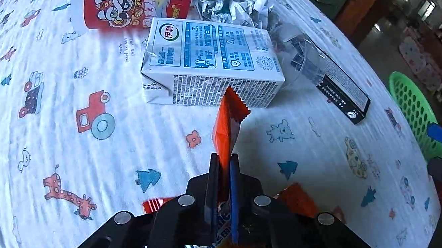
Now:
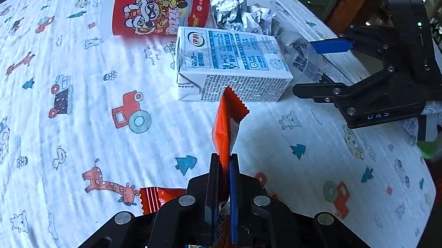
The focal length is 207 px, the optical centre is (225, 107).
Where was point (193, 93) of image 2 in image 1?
[162, 96]
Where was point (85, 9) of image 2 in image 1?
[70, 1]
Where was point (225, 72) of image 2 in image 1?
[197, 72]
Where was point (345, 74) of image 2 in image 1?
[352, 78]
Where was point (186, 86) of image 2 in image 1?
[152, 87]
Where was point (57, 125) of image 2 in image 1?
[25, 125]
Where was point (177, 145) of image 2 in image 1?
[140, 156]
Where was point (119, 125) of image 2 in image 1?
[82, 129]
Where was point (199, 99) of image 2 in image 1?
[171, 103]
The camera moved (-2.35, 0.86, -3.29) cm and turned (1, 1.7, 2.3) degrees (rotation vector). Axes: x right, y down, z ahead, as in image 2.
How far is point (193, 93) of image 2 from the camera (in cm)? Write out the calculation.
In image 1: (162, 96)
Lens distortion: small
Without the rotation = (162, 96) rotated by (-1, -1.7, -2.3) degrees = (155, 102)
Shift in x = 155 - 193 = -38 px
Pixels from centre = 155 - 225 = -70 px
Depth = (focal length · move right - pixels from centre · move ahead) / shift = (207 · (-2.35) - (-70) · (-3.29)) / (-38) = (-486.45 - 230.3) / (-38) = -716.75 / (-38) = 18.9 cm
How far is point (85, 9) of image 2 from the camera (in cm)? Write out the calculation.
In image 1: (70, 1)
Lens distortion: too large to triangulate
Estimated depth ≈ 24.0 cm
